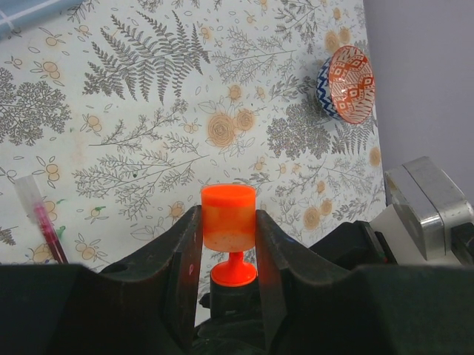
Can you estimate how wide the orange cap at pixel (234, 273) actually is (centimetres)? 1.9 centimetres
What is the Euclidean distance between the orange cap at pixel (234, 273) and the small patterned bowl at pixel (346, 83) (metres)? 0.438 metres
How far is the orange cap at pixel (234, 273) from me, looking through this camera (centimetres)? 16.4 centimetres
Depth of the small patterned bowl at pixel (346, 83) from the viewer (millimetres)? 491 millimetres
